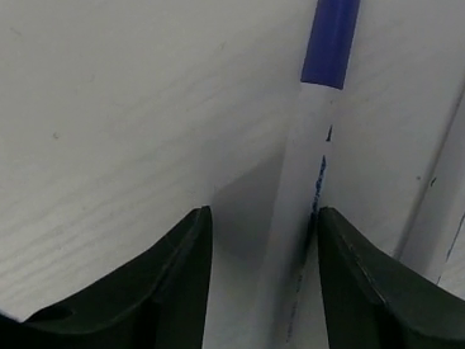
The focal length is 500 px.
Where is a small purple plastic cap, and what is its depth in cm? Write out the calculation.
Location: (328, 43)
Edges: (312, 29), (353, 37)
Span in the image = √((353 − 312)² + (37 − 29)²) = 42 px
Actual span ≈ 1.2 cm
Depth = focal length × actual span / span in the image = 500 × 1.2 / 42 = 14.3 cm
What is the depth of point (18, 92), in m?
0.154
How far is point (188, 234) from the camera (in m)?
0.117
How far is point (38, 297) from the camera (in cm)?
15.5
